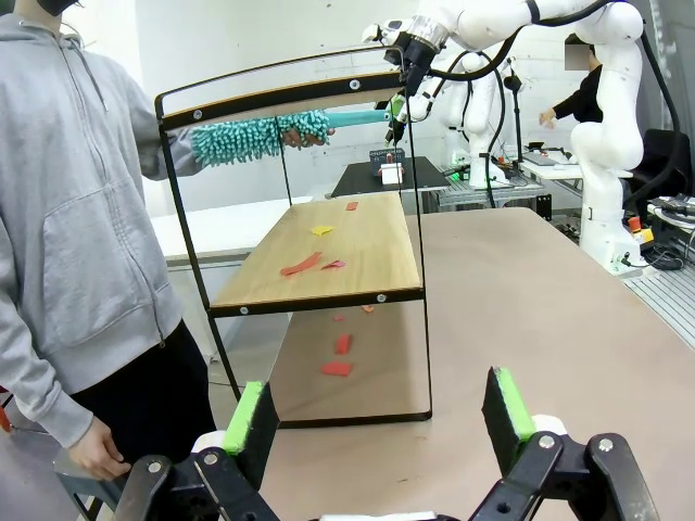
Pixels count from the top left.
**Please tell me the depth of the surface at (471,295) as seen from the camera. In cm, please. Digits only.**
64.1

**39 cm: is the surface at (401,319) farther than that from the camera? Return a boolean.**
True

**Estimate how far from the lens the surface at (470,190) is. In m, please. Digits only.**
1.993

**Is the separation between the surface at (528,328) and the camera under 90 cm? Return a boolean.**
True

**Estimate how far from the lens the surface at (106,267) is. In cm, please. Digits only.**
48.0

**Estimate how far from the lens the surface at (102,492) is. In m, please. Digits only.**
0.863

